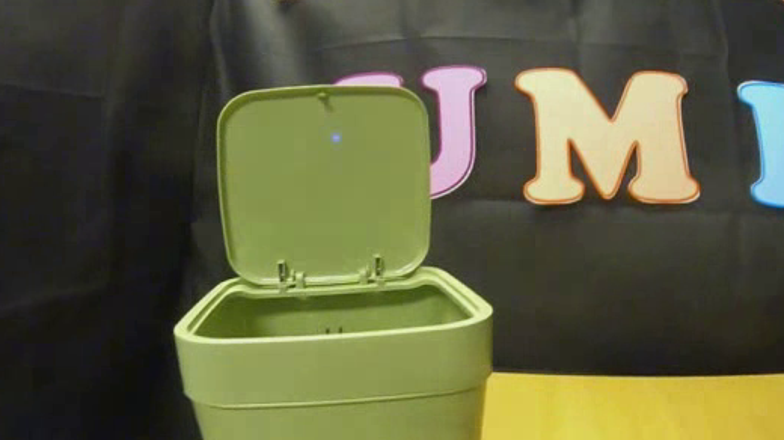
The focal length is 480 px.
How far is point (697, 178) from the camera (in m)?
0.75
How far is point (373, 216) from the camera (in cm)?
42.6
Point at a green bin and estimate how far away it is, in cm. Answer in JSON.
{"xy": [333, 345], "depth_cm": 26.7}
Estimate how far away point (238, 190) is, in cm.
40.2
